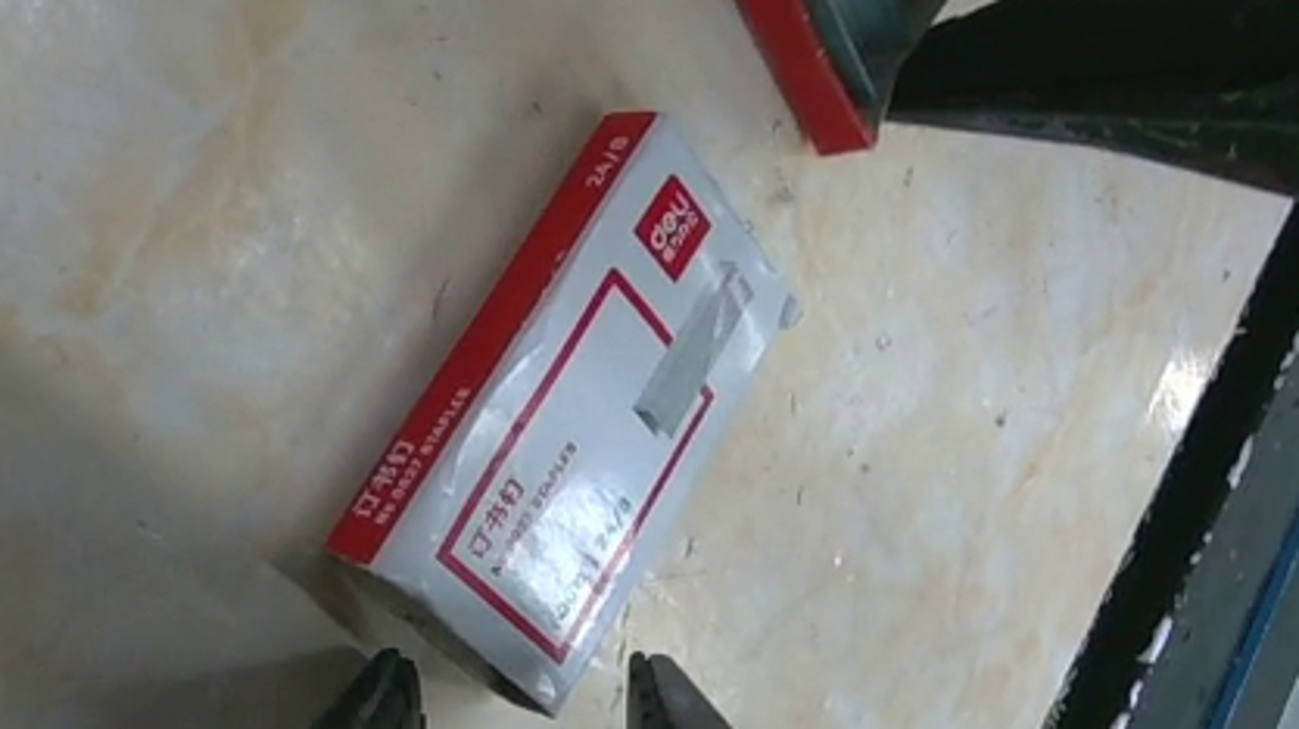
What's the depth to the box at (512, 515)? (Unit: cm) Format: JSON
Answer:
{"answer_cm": 14.4}
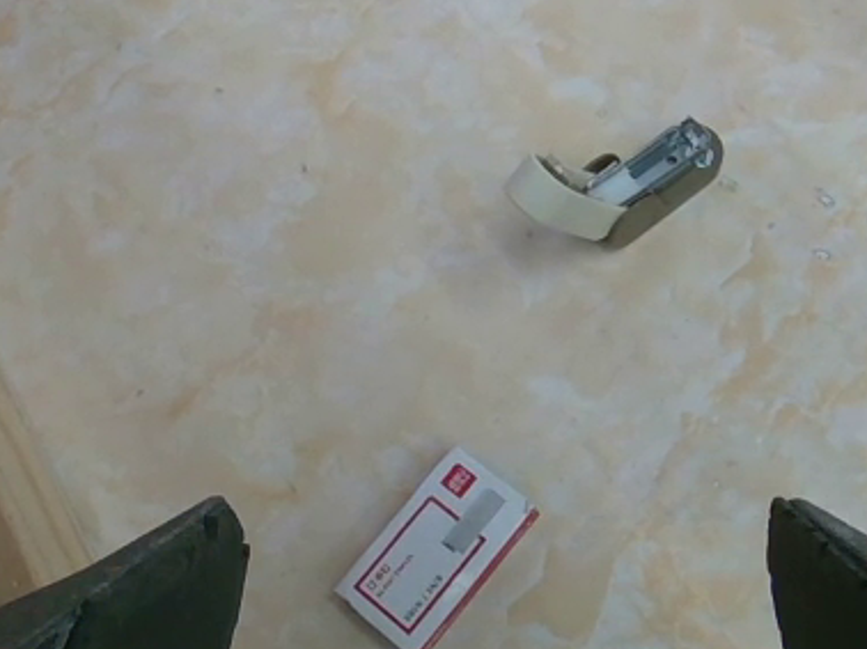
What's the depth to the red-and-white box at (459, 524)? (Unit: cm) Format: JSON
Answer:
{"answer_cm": 31.8}
